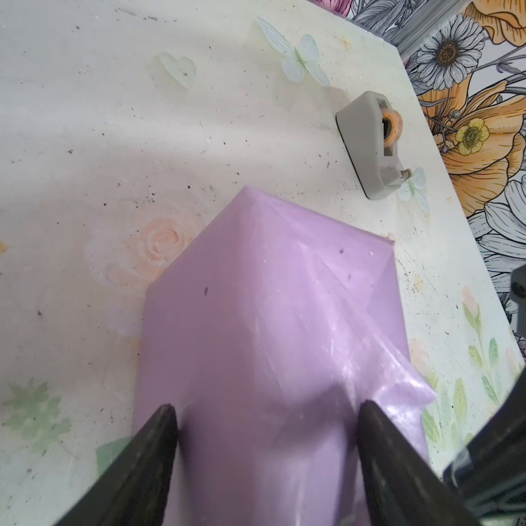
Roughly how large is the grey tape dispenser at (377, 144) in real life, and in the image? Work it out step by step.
Actual size ≈ 11.8 cm
Edge pixels: (359, 96), (396, 190)
Size in pixels = √((396 - 359)² + (190 - 96)²) = 101 px
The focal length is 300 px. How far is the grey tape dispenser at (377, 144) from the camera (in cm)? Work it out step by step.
Distance = focal length · actual size / size in pixels = 300 · 11.8 / 101 = 35.0 cm
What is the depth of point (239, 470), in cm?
7.4
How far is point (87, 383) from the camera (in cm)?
16.3
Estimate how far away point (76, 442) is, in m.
0.15
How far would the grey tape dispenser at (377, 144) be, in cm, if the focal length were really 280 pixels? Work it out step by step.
Distance = focal length · actual size / size in pixels = 280 · 11.8 / 101 = 32.7 cm
